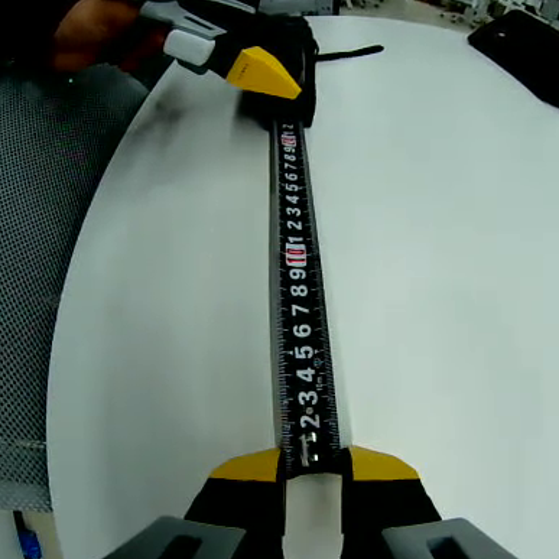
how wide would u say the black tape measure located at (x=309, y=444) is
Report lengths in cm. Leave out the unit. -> 2.2
